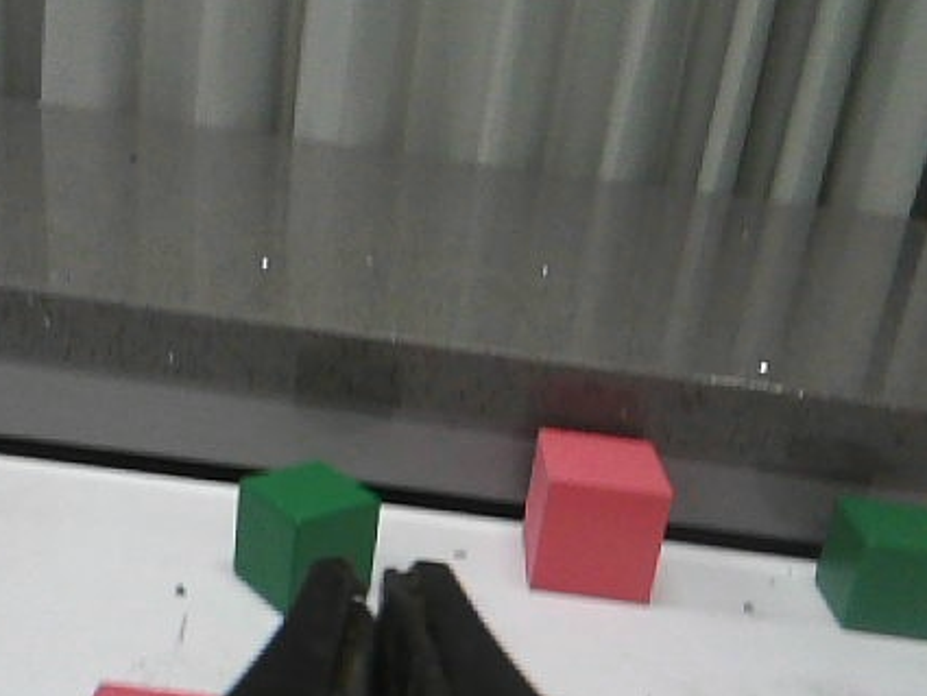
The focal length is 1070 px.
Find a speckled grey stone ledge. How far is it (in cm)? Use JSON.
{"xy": [805, 356], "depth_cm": 62.0}
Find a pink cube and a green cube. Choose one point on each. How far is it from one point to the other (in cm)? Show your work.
Pink cube: at (600, 487), depth ≈ 50.7 cm
Green cube: at (893, 568), depth ≈ 51.4 cm
Difference in the image plane ≈ 14.5 cm
Depth difference = 51.4 − 50.7 = 0.7 cm
Straight-line distance = √(difference in the image plane² + depth difference²) = √(14.5² + 0.7²) = 14.5 cm
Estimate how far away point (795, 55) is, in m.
1.14
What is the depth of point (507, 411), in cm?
57.5
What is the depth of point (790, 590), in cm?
56.2
